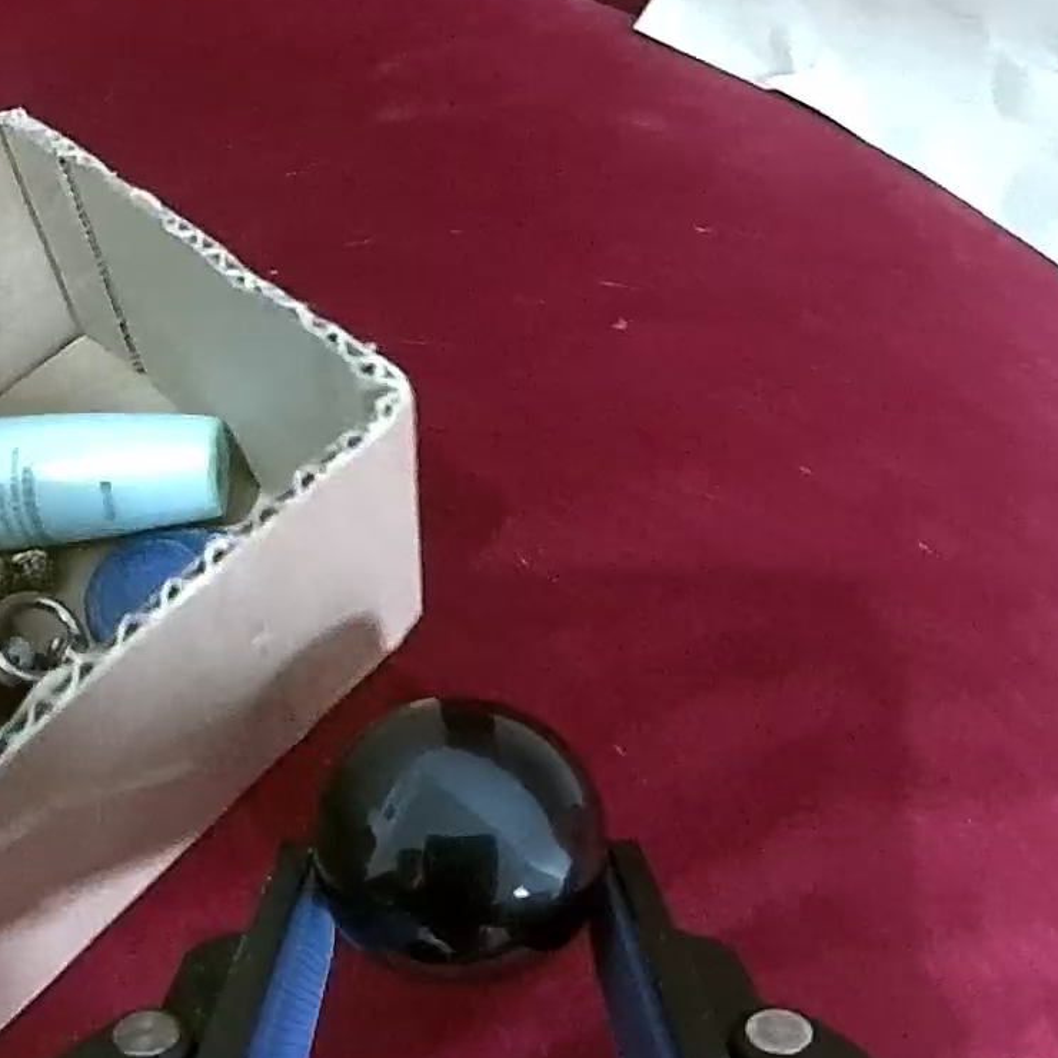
1. To place the seat cushion @ column 982, row 682 at the dark glossy ball, which direction across the image would it travel, left or right?
A. left
B. right
A.
2. Compared to the dark glossy ball, is the cardboard box @ column 6, row 276 more to the left or to the right in this photo?
A. left
B. right
A.
3. Up or down in the image: which way must the seat cushion @ column 982, row 682 move to reach the cardboard box @ column 6, row 276?
A. down
B. up
B.
4. Is the dark glossy ball narrow enough relative to a 5 centimeters gripper opening?
A. No
B. Yes
B.
